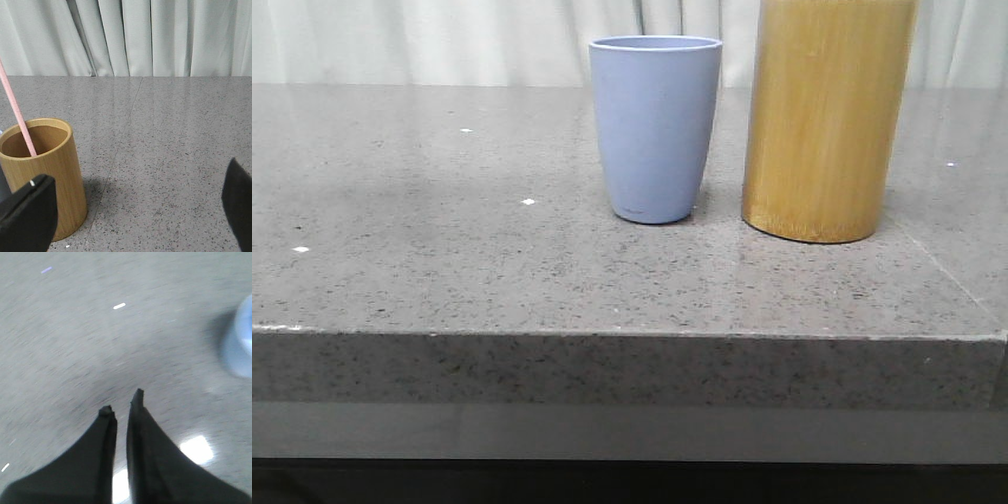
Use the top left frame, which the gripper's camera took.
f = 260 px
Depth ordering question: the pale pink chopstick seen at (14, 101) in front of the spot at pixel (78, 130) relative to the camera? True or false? True
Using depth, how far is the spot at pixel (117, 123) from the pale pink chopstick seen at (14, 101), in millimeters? 266mm
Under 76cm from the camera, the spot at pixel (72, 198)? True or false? True
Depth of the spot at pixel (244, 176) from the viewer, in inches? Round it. 4in
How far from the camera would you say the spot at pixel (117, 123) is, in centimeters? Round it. 55cm
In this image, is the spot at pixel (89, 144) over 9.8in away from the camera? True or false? True
